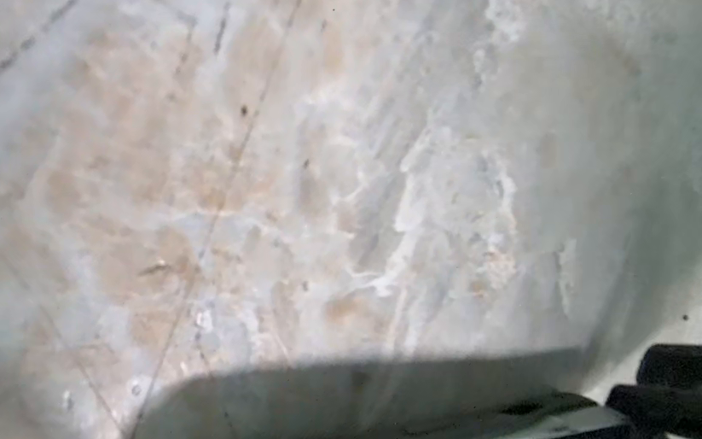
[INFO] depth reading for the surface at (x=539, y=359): 0.177 m
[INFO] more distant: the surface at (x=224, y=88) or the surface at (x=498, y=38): the surface at (x=498, y=38)
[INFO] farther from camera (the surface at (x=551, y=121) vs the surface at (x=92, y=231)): the surface at (x=551, y=121)
